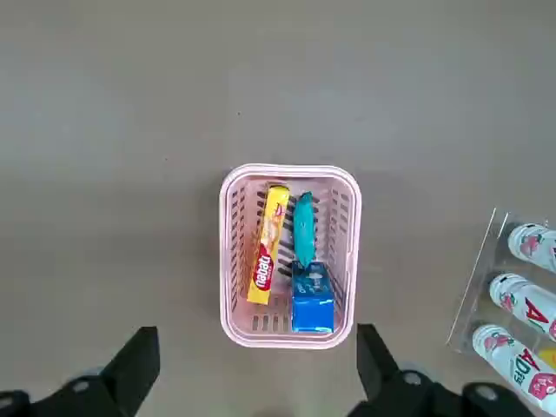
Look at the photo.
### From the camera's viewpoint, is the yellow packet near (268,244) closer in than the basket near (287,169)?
No

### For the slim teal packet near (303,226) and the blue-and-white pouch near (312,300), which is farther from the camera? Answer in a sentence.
The farther one is the slim teal packet.

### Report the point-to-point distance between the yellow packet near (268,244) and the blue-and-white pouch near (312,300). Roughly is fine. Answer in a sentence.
I'd say 12 centimetres.

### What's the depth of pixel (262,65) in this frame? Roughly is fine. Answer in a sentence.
Its depth is about 59 centimetres.

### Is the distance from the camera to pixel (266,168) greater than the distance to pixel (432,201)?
No

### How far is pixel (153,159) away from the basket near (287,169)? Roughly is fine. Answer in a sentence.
I'd say 29 centimetres.

